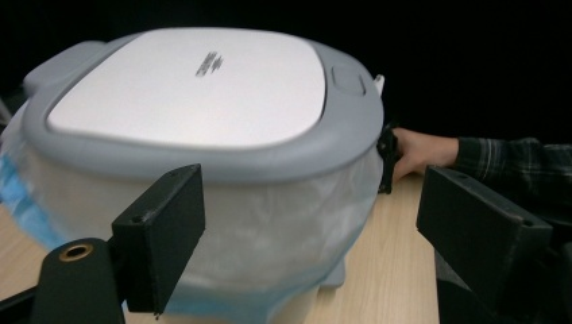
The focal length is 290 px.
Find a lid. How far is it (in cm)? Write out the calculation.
Location: (196, 87)
Opposite edges: (31, 97), (382, 111)
Size in the image = sqrt((382 - 31)**2 + (111 - 97)**2) = 351 px
Physical size ~ 20.5 cm
Distance = focal length * physical size / size in the image = 290 * 20.5 / 351 = 16.9 cm
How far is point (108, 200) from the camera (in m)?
0.14
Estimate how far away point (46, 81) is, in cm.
17.3
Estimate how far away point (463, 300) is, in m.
0.33
